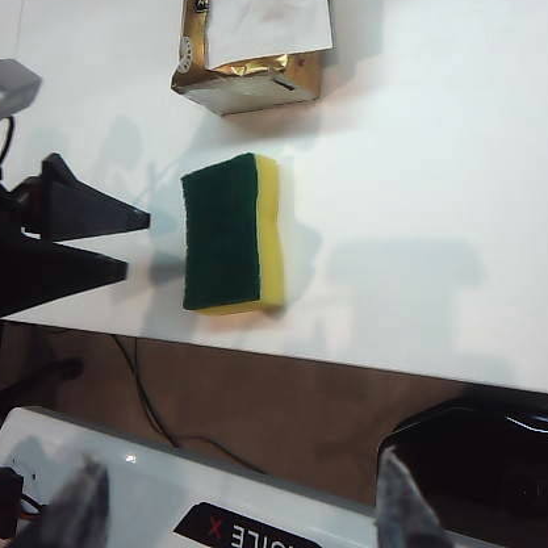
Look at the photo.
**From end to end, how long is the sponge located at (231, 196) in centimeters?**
10.5

